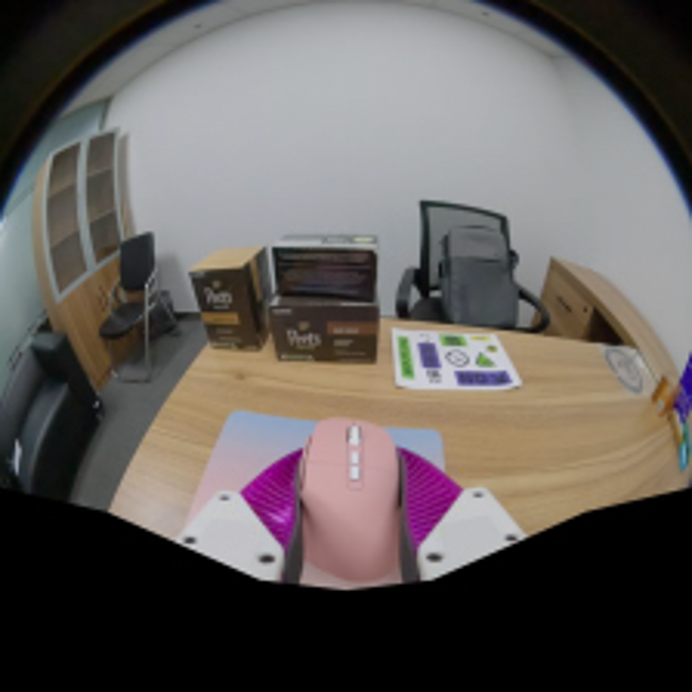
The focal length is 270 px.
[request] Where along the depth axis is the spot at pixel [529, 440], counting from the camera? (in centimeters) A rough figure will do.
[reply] Roughly 28 cm
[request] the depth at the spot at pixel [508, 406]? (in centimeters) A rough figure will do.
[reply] Roughly 32 cm
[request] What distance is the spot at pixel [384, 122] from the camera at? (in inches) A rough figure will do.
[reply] Roughly 41 in
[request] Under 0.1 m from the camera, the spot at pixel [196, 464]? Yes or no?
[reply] No
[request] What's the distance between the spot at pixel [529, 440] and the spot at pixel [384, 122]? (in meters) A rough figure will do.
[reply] Roughly 1.52 m
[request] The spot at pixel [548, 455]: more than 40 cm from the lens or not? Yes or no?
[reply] No
